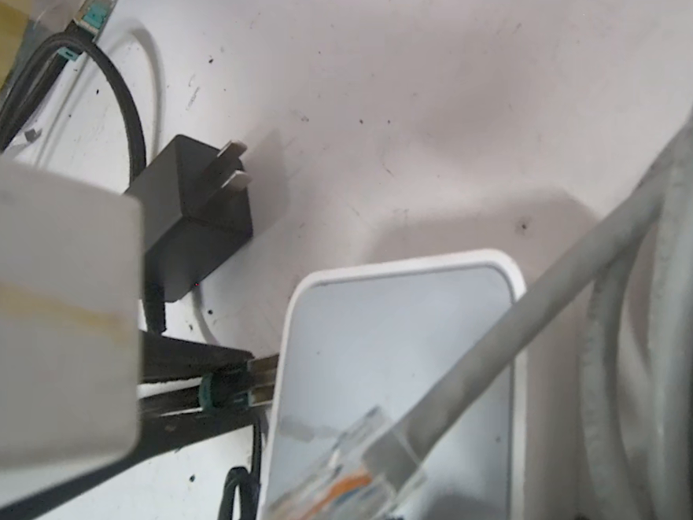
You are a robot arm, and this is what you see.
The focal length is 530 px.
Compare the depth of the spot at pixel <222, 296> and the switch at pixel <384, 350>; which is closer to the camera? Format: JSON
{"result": "switch at pixel <384, 350>"}
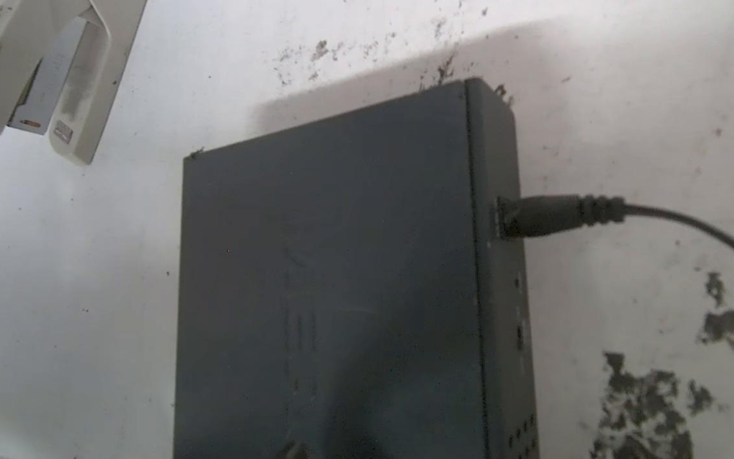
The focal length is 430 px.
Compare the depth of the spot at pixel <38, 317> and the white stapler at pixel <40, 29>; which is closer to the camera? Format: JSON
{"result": "white stapler at pixel <40, 29>"}
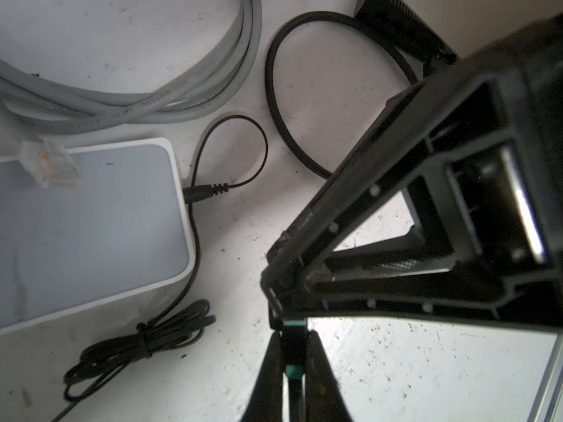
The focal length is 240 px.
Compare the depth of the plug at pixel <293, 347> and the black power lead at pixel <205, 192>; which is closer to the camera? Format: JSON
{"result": "plug"}
